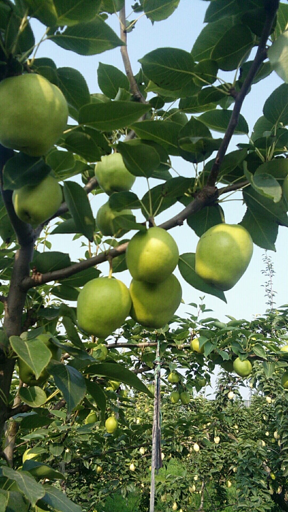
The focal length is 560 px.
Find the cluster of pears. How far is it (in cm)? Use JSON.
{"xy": [142, 292], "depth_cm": 76.7}
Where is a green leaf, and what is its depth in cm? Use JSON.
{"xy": [87, 37], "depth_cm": 75.6}
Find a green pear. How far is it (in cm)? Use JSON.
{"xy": [223, 255], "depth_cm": 74.2}
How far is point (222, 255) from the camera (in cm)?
74.2
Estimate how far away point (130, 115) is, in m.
0.713
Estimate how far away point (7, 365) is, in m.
0.875
